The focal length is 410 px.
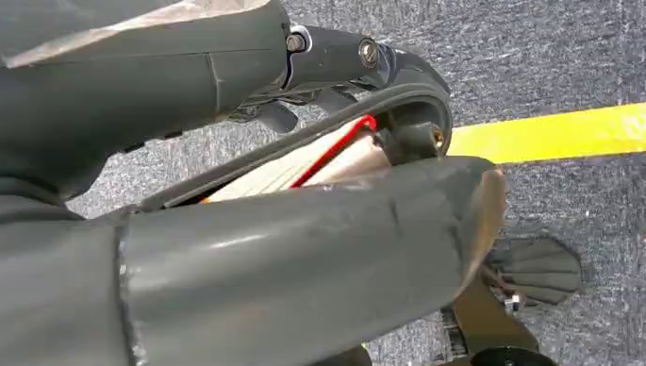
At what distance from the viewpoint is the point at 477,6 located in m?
0.59

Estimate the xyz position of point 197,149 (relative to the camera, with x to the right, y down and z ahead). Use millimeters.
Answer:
(-303, -80, 1004)

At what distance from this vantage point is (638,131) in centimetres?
48.1

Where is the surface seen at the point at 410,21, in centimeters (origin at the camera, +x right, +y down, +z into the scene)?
(14.1, -25.9, 64.9)

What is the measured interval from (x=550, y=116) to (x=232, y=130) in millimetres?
642

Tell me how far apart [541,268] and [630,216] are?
12.8 cm

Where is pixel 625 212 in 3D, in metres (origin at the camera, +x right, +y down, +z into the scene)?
(0.390, 0.038, 0.493)

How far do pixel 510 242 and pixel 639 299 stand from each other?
0.17m

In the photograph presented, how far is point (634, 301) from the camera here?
493mm

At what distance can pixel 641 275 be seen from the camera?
48.7cm

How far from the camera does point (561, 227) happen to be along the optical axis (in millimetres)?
538

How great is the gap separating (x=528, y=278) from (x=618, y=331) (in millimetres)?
127

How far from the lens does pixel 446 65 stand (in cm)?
62.0

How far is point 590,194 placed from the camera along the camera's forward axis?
51.5cm

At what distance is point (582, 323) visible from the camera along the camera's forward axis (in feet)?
1.73

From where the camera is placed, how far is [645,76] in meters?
0.47

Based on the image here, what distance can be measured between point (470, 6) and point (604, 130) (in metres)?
0.26

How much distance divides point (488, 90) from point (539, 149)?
114 millimetres
